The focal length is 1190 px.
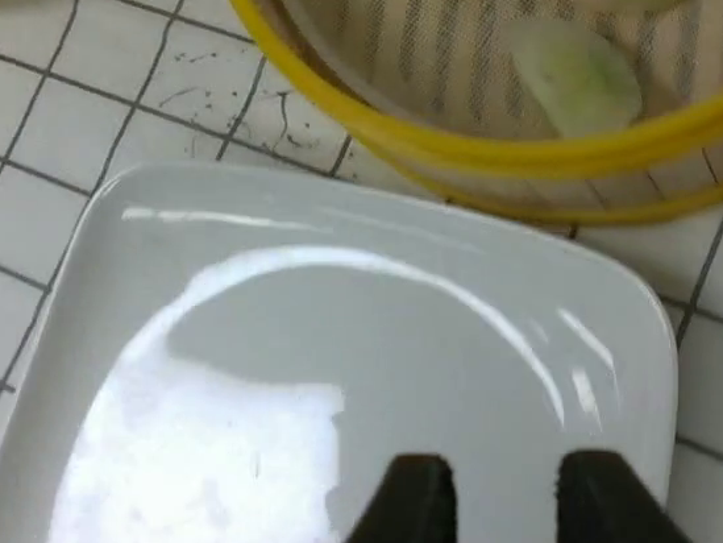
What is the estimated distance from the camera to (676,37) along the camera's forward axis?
1.200 feet

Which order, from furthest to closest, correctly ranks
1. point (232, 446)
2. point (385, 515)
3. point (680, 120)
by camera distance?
point (232, 446), point (680, 120), point (385, 515)

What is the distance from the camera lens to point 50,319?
44.6 cm

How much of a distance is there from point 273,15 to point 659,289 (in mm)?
156

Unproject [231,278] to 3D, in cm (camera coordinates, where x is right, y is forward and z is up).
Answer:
(-4.7, 43.8, -0.3)

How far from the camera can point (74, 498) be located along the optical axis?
17.37 inches

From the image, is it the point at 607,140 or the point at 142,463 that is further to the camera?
the point at 142,463

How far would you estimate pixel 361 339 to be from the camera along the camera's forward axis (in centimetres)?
41.3

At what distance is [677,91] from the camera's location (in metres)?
0.36

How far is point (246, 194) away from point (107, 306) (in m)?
0.07

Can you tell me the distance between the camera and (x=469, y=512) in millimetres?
385

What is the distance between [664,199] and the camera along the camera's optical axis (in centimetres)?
37.0

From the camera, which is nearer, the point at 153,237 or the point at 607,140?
the point at 607,140

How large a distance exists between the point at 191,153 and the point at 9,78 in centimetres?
9.9

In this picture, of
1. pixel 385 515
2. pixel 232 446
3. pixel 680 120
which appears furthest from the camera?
pixel 232 446

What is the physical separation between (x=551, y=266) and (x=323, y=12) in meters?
0.12

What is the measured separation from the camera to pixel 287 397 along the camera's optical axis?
16.52 inches

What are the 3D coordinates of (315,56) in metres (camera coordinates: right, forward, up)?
(-0.016, 0.408, 0.074)

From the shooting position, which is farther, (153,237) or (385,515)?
(153,237)

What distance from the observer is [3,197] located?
497 mm

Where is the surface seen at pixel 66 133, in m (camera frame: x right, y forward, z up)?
(-0.118, 0.492, 0.056)

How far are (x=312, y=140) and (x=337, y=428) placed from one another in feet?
0.36

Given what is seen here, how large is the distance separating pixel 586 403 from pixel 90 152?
228mm
